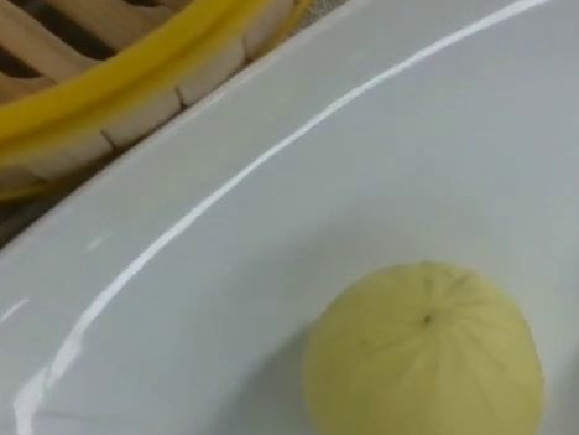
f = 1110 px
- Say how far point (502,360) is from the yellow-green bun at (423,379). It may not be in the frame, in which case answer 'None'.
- Around 0.018 m
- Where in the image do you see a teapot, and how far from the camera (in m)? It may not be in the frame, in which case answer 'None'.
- None
